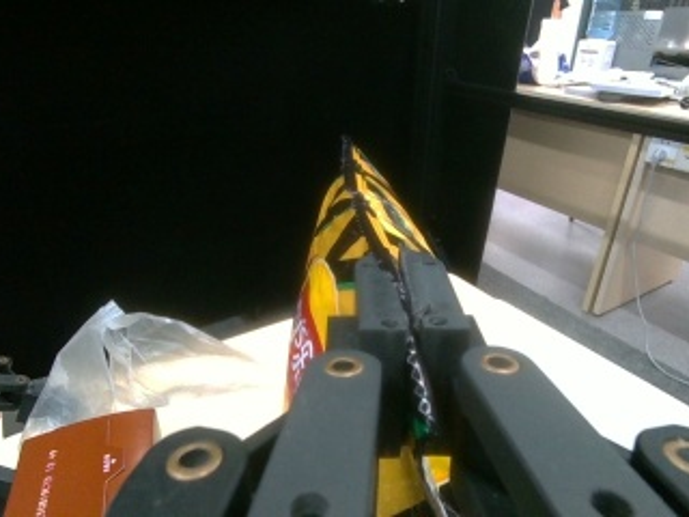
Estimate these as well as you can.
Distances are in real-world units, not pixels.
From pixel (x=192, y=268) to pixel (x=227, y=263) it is 0.3 feet.
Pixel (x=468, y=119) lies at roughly 4.3 feet from the camera.
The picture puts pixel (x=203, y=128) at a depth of 3.9 feet.
